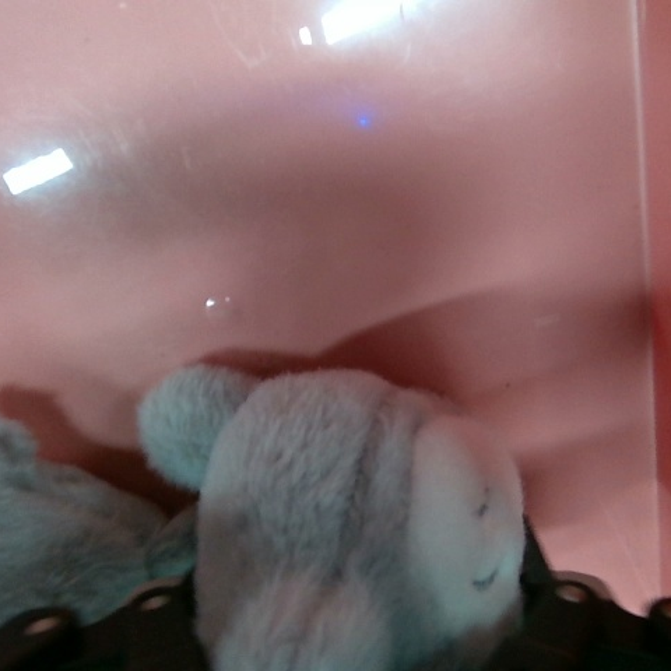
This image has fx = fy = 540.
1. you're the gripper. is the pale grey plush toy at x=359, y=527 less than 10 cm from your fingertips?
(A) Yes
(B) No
(A)
